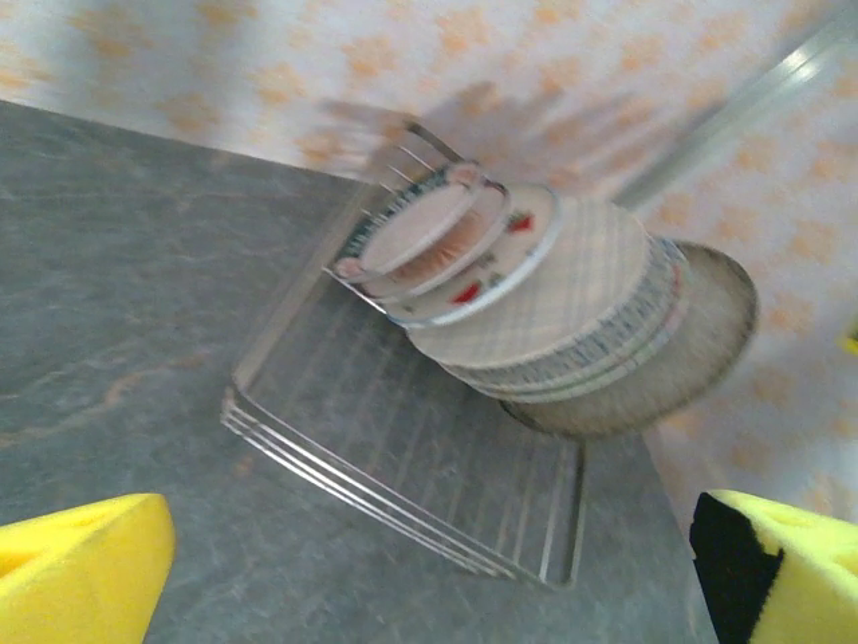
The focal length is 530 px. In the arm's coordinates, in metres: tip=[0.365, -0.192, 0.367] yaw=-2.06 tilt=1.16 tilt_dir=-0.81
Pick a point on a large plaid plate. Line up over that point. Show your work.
Large plaid plate: at (563, 287)
Where the gripper would land: (119, 638)
Gap right in the image ≈ 0.269 m
Gap up in the image ≈ 0.282 m
Image right, in the arm's axes = (cos(yaw), sin(yaw)) = (cos(-2.06), sin(-2.06)) = (-0.470, -0.883)
Image up, in the arm's axes = (-sin(yaw), cos(yaw)) = (0.883, -0.470)
Move = gap right × image right + gap up × image up = 0.269 × (-0.470, -0.883) + 0.282 × (0.883, -0.470) = (0.123, -0.370) m
Goal = tip + move = (0.365, -0.192) + (0.123, -0.370) = (0.488, -0.562) m
Distance to move = √(0.123² + (-0.370)²) = 0.390 m
Already lined up (within 0.02 m)? 0.390 ≥ 0.02, so no
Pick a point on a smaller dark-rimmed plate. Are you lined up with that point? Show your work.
Smaller dark-rimmed plate: at (417, 235)
Where the gripper would land: (119, 638)
Gap right in the image ≈ 0.142 m
Gap up in the image ≈ 0.323 m
Image right, in the arm's axes = (cos(yaw), sin(yaw)) = (cos(-2.06), sin(-2.06)) = (-0.470, -0.883)
Image up, in the arm's axes = (-sin(yaw), cos(yaw)) = (0.883, -0.470)
Move = gap right × image right + gap up × image up = 0.142 × (-0.470, -0.883) + 0.323 × (0.883, -0.470) = (0.218, -0.277) m
Goal = tip + move = (0.365, -0.192) + (0.218, -0.277) = (0.583, -0.469) m
Distance to move = √(0.218² + (-0.277)²) = 0.352 m
Lined up (within 0.02 m)? 0.352 ≥ 0.02, so no
